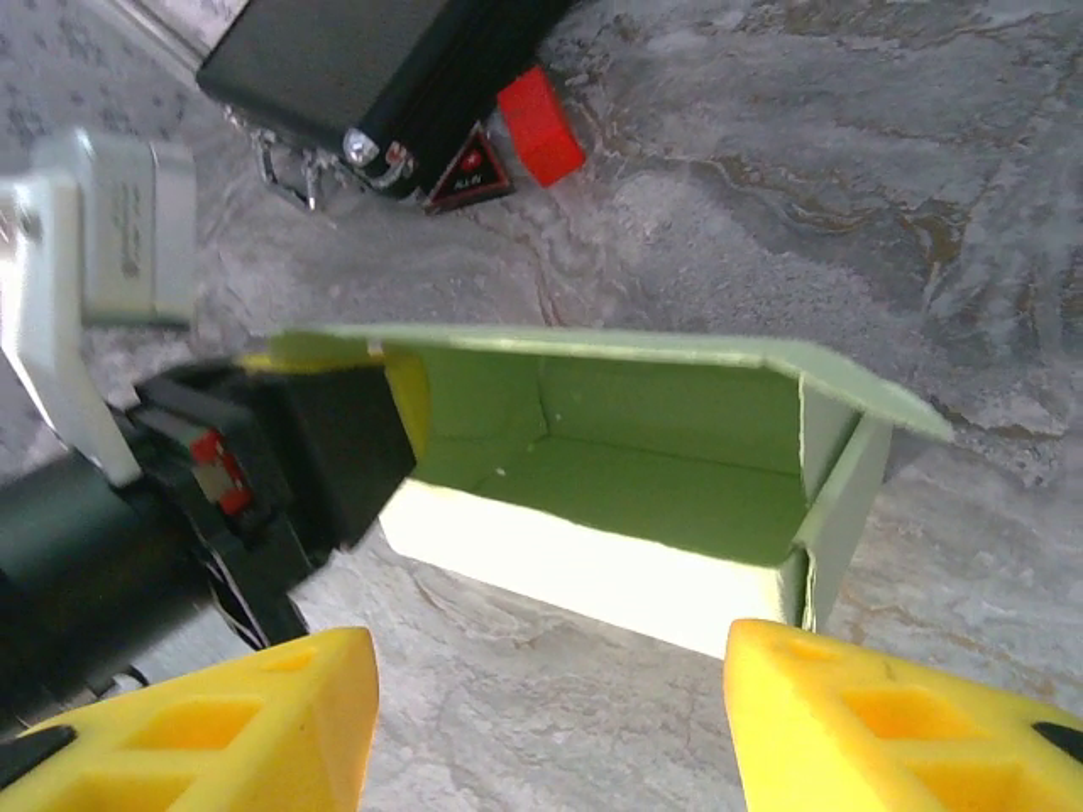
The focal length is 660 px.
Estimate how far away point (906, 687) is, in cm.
7.1
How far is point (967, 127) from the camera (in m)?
0.271
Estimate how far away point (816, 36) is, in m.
0.327
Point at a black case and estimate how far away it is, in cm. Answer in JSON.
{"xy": [403, 75], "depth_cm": 38.6}
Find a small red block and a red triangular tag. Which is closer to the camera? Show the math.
Small red block: at (538, 127), depth ≈ 36.0 cm
Red triangular tag: at (476, 178), depth ≈ 40.7 cm
Compare the depths: 36.0 < 40.7
Closer to the camera: small red block
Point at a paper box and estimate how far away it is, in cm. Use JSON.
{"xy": [667, 489], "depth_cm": 25.5}
